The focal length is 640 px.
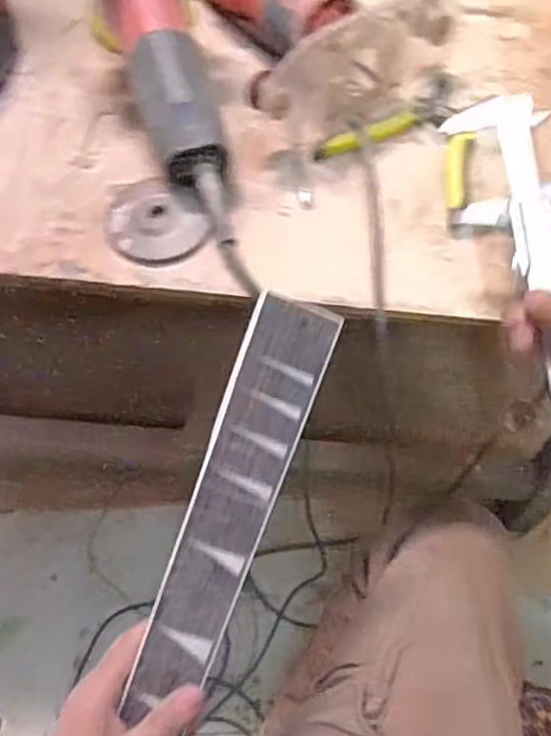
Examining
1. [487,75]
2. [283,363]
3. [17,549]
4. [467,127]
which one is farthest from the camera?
[17,549]

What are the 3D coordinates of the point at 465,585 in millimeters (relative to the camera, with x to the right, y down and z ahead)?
(183, 208, 579)

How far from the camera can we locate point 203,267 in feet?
1.805

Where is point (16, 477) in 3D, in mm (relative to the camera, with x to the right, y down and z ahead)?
(-461, 202, 1171)

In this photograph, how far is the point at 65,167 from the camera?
61.4 cm

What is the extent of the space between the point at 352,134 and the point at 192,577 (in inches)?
15.74

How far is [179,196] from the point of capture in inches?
22.71

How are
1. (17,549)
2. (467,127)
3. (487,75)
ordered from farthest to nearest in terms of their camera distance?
(17,549) → (487,75) → (467,127)

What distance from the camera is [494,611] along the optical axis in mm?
583

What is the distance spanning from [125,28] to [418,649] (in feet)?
1.895

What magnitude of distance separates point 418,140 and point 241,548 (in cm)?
39.0

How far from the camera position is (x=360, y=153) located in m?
0.587

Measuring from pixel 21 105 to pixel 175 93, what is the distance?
0.186 metres

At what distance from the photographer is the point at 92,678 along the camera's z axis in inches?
15.80

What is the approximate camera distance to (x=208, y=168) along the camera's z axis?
55.3 cm

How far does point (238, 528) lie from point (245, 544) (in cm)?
1.2

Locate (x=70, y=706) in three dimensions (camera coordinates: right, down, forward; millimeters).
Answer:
(-131, 217, 393)

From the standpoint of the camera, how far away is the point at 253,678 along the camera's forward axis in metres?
1.019

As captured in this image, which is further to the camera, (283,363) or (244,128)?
(244,128)

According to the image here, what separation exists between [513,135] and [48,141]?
0.405 meters

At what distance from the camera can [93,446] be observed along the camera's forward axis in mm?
1178

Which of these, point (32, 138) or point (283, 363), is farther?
point (32, 138)
